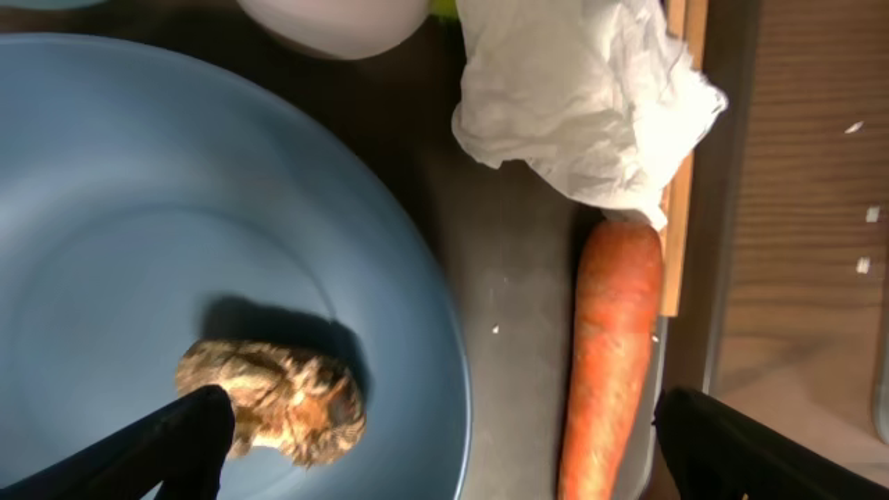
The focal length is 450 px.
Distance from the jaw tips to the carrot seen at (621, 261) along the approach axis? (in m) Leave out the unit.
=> 0.07
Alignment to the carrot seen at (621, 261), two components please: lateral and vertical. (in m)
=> 0.06 right, 0.00 up
